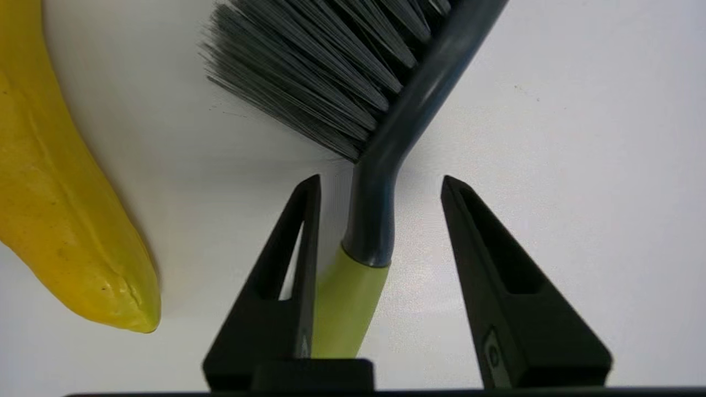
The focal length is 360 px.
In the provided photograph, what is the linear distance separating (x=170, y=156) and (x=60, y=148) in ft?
0.115

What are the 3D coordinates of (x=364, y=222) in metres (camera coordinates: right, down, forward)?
(0.002, 0.008, 0.145)

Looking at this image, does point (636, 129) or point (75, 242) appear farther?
point (636, 129)

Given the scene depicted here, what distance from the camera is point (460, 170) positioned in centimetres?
15.7

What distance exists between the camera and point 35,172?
4.67 inches

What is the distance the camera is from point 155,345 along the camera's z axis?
6.46 inches

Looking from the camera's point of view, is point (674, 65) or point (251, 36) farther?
point (674, 65)

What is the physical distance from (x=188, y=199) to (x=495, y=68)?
0.139 meters

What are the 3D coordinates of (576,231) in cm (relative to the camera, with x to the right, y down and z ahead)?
(10.4, 1.3, 16.9)

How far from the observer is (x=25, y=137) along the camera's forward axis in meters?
0.118

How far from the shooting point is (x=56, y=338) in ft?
0.521

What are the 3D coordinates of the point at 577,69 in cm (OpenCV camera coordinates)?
(9.3, -5.7, 15.0)

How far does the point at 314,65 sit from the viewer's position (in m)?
0.134

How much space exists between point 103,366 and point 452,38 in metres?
0.207

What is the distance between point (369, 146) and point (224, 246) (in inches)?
3.02

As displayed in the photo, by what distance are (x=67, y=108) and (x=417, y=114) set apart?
133 millimetres

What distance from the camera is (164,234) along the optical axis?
15.2cm

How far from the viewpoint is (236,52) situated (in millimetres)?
135

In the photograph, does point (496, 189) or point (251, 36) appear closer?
point (251, 36)

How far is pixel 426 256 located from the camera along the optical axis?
0.165 meters

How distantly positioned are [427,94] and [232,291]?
119 millimetres
